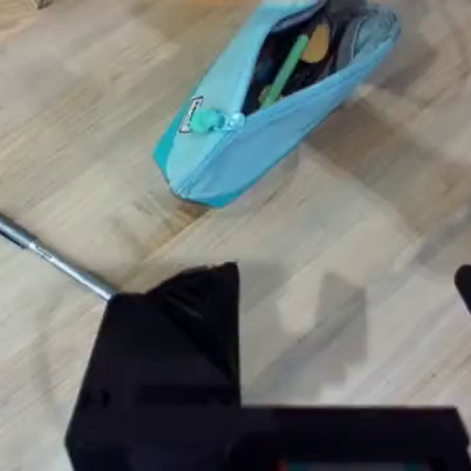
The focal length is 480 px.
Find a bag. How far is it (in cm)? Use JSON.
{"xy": [232, 135], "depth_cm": 33.4}
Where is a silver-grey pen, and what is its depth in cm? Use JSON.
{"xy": [1, 224], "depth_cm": 38.6}
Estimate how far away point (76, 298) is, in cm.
39.5
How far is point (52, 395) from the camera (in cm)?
38.3
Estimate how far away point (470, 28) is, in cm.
48.0
